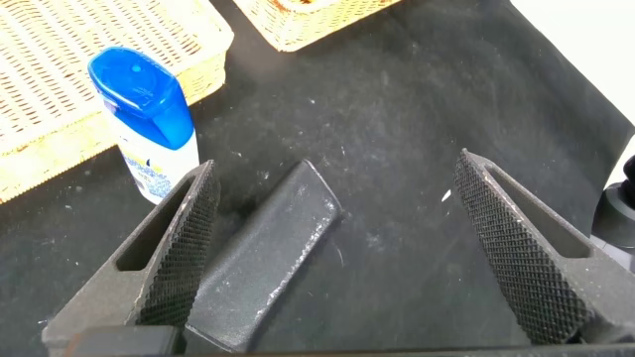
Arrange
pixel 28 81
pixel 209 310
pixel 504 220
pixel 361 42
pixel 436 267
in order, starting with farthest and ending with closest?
pixel 361 42
pixel 436 267
pixel 28 81
pixel 209 310
pixel 504 220

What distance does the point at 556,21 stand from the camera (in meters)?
0.644

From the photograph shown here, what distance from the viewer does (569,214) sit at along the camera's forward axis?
1.549 ft

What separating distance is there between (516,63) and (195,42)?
1.796 feet

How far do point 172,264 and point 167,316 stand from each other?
0.48 inches

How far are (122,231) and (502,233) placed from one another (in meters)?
0.290

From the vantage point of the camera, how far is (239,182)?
330 mm

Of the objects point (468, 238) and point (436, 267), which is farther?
point (468, 238)

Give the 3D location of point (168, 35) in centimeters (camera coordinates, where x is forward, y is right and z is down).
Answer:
(36.0, -16.2, -16.1)

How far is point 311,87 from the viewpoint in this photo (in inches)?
15.96

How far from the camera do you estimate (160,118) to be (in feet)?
0.553

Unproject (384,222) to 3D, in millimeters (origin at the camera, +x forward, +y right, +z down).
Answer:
(368, 84, 52)

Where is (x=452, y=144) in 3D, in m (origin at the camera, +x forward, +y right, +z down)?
(0.450, 0.200, -0.047)

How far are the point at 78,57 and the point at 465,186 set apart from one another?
371mm

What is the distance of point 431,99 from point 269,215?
1.037ft

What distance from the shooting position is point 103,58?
162 millimetres

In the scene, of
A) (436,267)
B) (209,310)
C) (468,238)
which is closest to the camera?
(209,310)

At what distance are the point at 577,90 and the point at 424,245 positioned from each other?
19.93 inches

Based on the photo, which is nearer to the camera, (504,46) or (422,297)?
(422,297)

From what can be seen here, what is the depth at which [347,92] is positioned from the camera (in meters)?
0.423

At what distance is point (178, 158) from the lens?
0.199 metres

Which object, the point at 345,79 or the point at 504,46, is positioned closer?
the point at 345,79

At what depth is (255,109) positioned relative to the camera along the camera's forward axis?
1.208 ft
